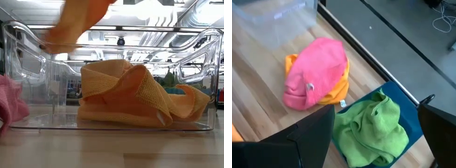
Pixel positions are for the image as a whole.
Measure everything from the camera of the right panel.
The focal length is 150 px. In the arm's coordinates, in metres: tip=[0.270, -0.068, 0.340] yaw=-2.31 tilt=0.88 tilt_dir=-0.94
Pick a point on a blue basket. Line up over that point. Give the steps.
Blue basket: at (410, 118)
Where the gripper would land: (340, 148)
Error right in the image: about 0.220 m
Error up in the image: about 0.097 m
Image right, in the arm's axes = (cos(yaw), sin(yaw)) = (cos(-2.31), sin(-2.31)) = (-0.674, -0.739)
Image up, in the arm's axes = (-sin(yaw), cos(yaw)) = (0.739, -0.674)
Move = error right * image right + error up * image up = 0.220 * (-0.674, -0.739) + 0.097 * (0.739, -0.674) = (-0.077, -0.228) m
Goal = tip + move = (0.270, -0.068) + (-0.077, -0.228) = (0.193, -0.296) m
Length of the move = sqrt((-0.077)^2 + (-0.228)^2) = 0.241 m
Lined up before the move (within 0.02 m)? 0.241 >= 0.02, so no
